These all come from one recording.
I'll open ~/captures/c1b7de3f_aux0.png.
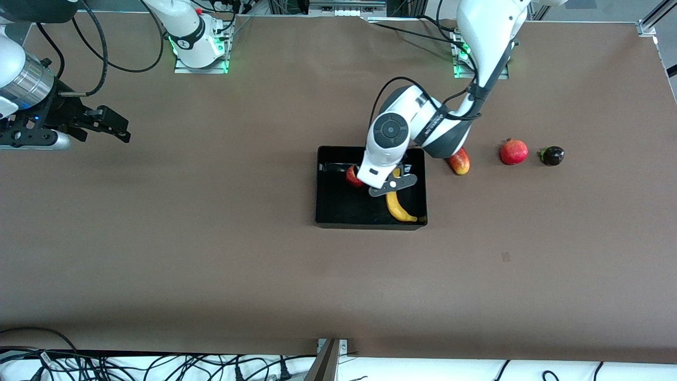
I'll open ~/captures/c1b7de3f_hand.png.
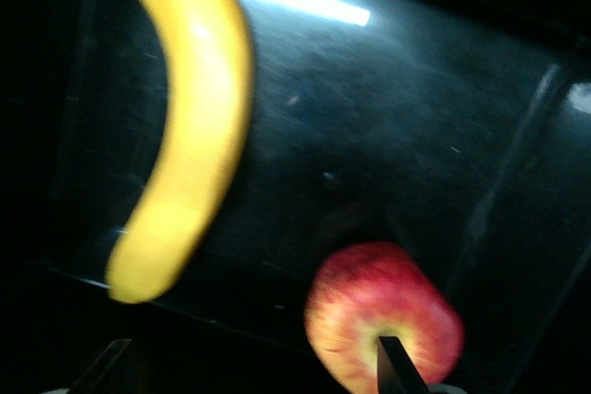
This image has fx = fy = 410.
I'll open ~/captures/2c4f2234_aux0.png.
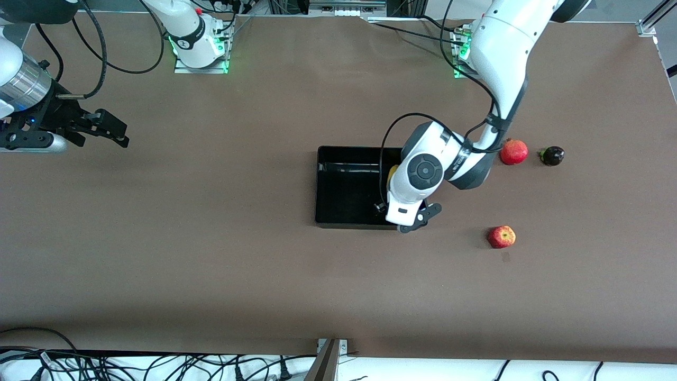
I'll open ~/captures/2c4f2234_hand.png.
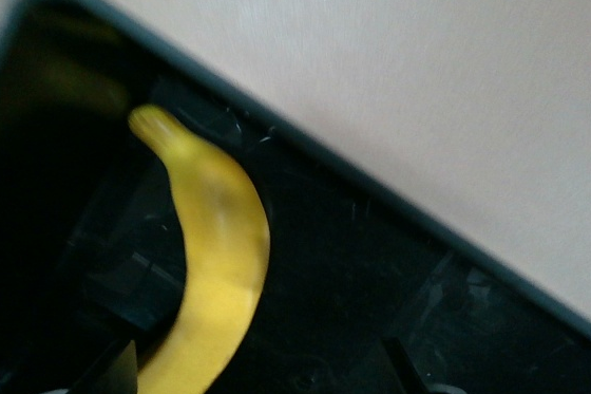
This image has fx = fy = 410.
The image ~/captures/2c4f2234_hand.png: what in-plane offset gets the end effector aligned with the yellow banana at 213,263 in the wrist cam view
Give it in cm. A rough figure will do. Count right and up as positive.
-2, 3

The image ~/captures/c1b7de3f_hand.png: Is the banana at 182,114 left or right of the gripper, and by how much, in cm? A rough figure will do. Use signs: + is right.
-4

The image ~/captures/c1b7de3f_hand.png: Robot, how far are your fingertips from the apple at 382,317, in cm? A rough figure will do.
6

